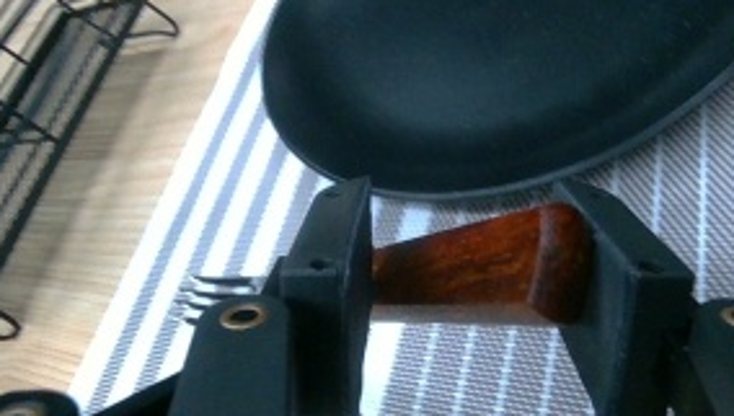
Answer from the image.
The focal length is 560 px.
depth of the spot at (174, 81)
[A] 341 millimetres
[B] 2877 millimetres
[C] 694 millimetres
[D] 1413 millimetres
[A]
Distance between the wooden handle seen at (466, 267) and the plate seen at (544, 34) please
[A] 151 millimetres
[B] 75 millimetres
[A]
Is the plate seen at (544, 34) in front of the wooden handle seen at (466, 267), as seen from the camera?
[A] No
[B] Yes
[A]
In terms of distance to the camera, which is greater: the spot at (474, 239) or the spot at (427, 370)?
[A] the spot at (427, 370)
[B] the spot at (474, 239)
[A]
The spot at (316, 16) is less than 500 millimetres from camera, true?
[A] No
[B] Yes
[B]
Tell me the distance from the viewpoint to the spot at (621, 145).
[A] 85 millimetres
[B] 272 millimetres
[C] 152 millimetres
[C]
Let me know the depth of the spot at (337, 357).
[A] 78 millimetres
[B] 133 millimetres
[A]
